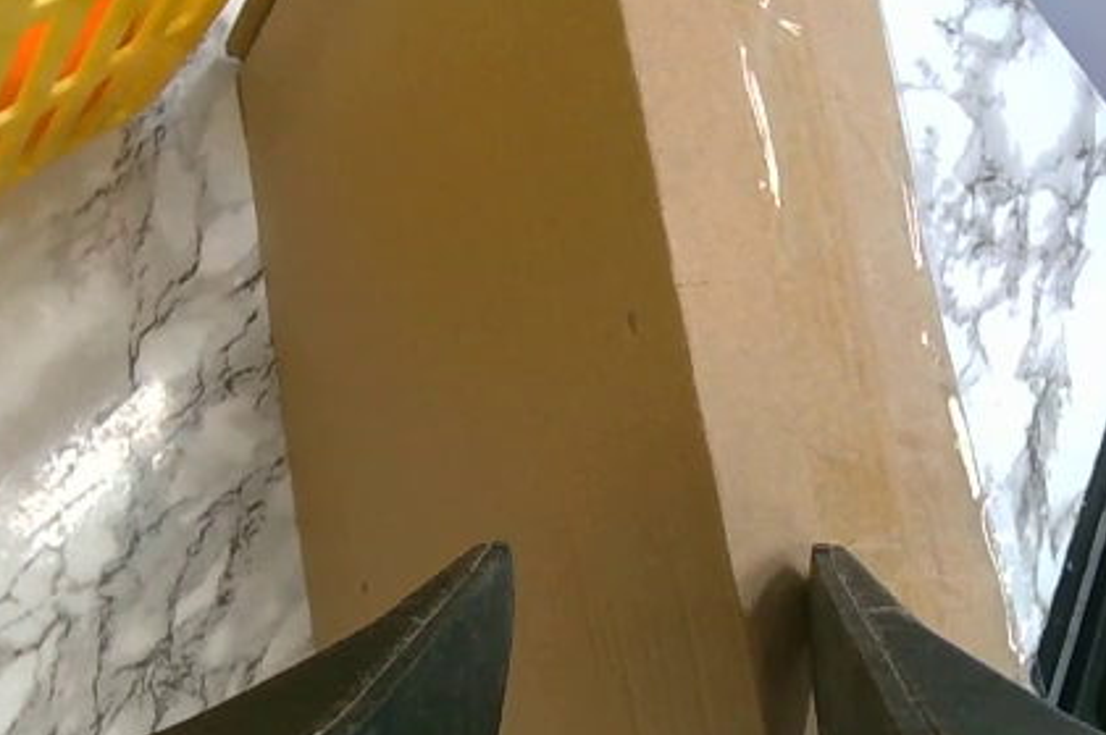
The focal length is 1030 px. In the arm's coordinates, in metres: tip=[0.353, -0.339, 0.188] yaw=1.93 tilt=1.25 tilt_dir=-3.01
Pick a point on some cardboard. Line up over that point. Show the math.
Cardboard: pixel (605, 311)
Where the gripper would land: (653, 569)
Offset right in the picture ~ -0.007 m
Offset up in the picture ~ 0.041 m
Picture right, in the arm's axes = (cos(yaw), sin(yaw)) = (cos(1.93), sin(1.93)) = (-0.352, 0.936)
Picture up, in the arm's axes = (-sin(yaw), cos(yaw)) = (-0.936, -0.352)
Move = offset right * picture right + offset up * picture up = -0.007 * (-0.352, 0.936) + 0.041 * (-0.936, -0.352) = (-0.036, -0.021) m
Target = tip + move = (0.353, -0.339) + (-0.036, -0.021) = (0.317, -0.360) m
Distance to move = sqrt((-0.036)**2 + (-0.021)**2) = 0.042 m
Lined up to begin with (within 0.02 m)? 0.042 >= 0.02, so no
